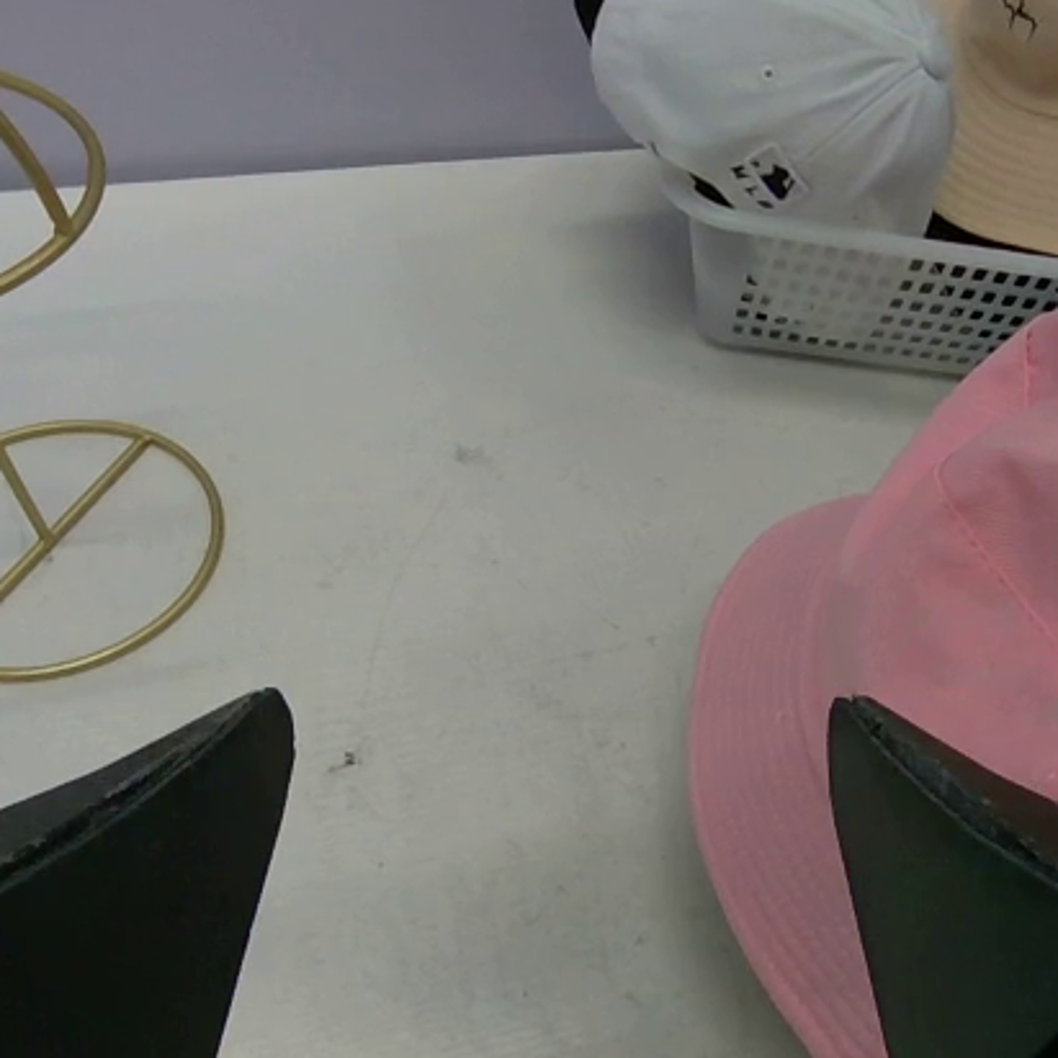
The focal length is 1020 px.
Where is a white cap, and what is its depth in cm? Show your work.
Location: (788, 83)
Edge pixels: (603, 100), (948, 100)
Size in the image = 948 - 603 = 345 px
True size ≈ 15.4 cm
Depth = focal length × true size / size in the image = 1020 × 15.4 / 345 = 45.5 cm
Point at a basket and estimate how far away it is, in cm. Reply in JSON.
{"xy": [783, 287], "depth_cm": 51.0}
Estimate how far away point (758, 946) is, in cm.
29.7
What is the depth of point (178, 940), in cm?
10.9
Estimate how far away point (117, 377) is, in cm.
51.0
